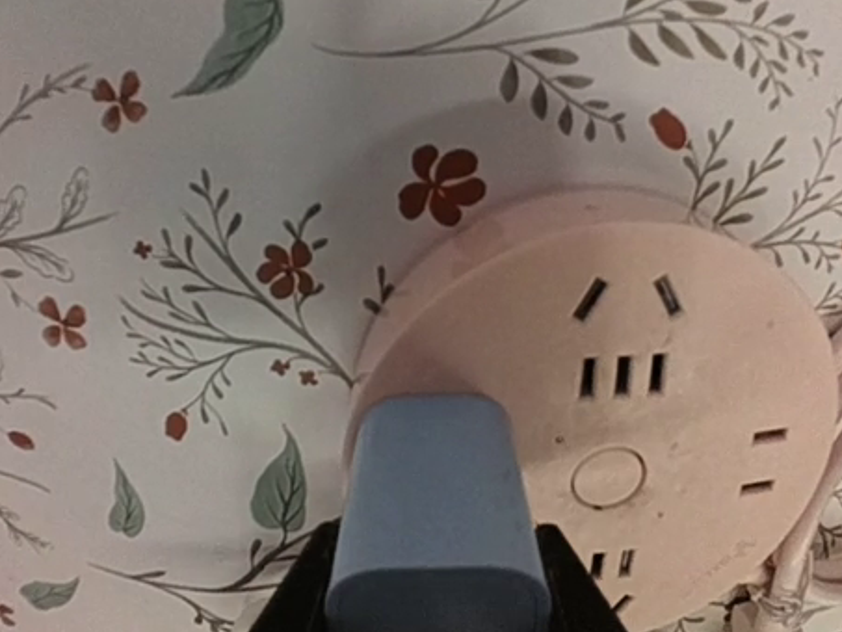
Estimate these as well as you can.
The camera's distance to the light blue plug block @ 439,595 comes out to 7 centimetres.
